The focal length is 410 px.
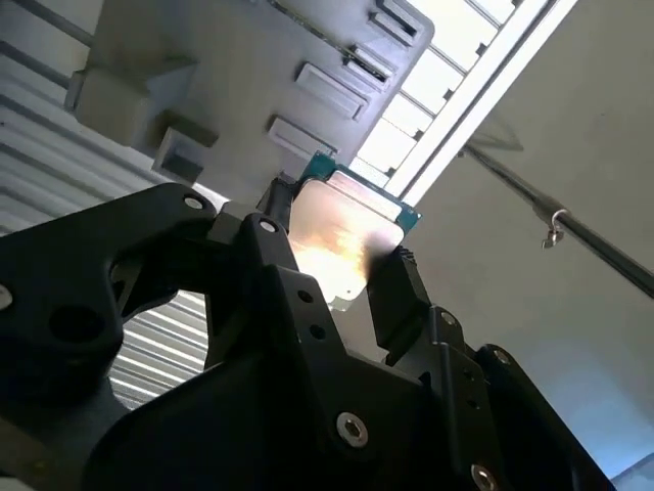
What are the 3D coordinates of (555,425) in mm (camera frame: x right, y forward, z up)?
(53, 92, -42)

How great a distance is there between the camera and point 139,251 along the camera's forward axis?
84 millimetres

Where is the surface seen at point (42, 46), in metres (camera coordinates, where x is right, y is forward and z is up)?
(-0.215, 0.303, 0.150)

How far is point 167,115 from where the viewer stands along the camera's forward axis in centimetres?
32.7

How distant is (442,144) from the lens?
1.169 ft

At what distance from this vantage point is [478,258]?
1394mm

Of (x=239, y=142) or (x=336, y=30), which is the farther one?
(x=239, y=142)

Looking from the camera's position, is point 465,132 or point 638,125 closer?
point 465,132

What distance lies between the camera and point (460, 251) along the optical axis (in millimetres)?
1377

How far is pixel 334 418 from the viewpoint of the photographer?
0.202 ft

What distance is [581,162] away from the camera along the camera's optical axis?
1.236 meters

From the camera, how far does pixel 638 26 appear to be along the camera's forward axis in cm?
106.8

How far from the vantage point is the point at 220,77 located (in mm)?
314

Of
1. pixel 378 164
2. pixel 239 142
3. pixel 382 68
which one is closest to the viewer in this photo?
pixel 382 68

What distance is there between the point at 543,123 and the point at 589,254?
0.538m

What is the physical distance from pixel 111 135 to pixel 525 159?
1.265 metres

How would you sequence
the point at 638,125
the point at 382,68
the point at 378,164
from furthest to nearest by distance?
the point at 638,125 → the point at 378,164 → the point at 382,68

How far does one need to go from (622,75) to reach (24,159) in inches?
55.17

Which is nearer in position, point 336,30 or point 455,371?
point 455,371

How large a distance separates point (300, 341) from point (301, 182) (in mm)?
73

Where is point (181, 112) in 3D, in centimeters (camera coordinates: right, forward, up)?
(-11.7, 32.6, 10.8)

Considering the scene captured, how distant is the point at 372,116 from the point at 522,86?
3.266ft

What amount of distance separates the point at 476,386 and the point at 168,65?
0.278m
